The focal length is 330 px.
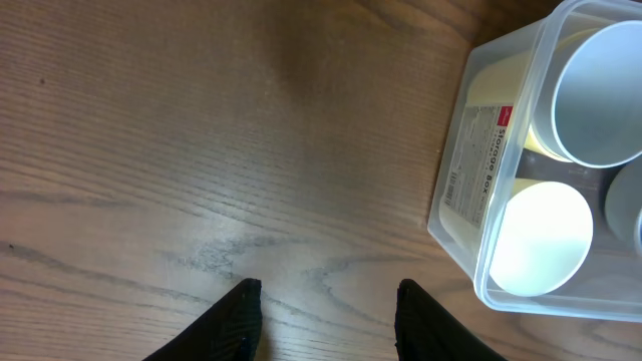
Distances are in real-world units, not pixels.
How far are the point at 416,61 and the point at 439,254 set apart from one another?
17.3 cm

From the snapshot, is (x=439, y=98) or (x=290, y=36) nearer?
(x=290, y=36)

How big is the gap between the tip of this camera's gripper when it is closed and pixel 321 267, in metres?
0.198

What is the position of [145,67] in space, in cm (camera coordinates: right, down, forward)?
(-12.7, -8.3, 23.1)

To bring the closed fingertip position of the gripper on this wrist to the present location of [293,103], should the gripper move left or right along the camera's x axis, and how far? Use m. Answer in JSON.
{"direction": "left", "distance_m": 0.022}

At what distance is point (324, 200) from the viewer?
0.902 feet

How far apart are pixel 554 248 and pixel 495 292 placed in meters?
0.052

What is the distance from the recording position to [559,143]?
0.572 feet

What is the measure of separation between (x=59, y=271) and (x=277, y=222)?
0.175m

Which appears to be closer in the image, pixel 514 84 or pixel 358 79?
pixel 514 84

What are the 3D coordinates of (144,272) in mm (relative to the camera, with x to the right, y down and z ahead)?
(-146, 72, 266)

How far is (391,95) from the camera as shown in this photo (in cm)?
26.3

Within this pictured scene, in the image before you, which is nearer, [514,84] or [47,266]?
[514,84]

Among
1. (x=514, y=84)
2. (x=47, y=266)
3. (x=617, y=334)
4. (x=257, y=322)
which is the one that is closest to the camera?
(x=257, y=322)

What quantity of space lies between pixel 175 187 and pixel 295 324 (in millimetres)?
162

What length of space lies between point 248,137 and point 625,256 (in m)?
0.402

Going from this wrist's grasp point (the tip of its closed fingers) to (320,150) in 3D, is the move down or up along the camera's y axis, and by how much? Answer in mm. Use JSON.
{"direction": "up", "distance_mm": 61}

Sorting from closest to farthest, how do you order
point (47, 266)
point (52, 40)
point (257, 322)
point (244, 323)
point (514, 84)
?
point (244, 323), point (257, 322), point (514, 84), point (52, 40), point (47, 266)

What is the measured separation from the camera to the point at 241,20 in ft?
0.768

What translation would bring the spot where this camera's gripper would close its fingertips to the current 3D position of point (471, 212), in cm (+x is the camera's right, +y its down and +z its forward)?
(9.8, -1.6, 11.7)

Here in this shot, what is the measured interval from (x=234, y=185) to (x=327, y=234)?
0.089 metres

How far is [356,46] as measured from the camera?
0.250 metres

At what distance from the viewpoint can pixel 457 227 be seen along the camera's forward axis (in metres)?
0.231

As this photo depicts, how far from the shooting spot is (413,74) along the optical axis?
26.2 cm

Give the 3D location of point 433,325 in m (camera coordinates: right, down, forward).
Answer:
(0.023, 0.029, 0.067)

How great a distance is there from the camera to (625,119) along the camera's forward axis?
0.184 meters

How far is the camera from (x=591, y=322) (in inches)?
13.96
